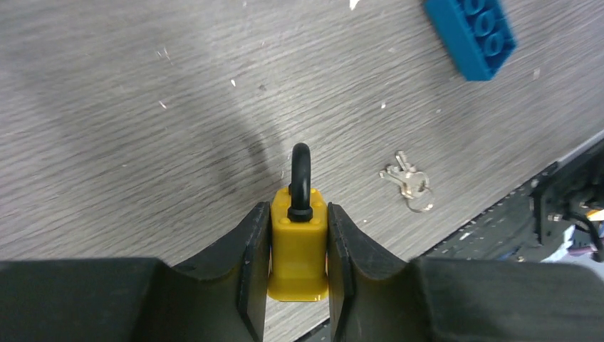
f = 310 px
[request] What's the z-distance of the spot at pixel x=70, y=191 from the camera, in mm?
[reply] Roughly 134 mm
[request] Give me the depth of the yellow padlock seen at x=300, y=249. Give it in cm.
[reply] Roughly 11.9 cm
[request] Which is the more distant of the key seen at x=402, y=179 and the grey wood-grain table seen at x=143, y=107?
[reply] The key
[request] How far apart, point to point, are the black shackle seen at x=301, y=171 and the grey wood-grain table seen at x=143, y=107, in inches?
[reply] Roughly 3.1 in
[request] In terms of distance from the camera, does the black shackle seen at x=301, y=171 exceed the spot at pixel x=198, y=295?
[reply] Yes
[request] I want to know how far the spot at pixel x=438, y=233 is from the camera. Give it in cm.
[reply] Roughly 24.9 cm
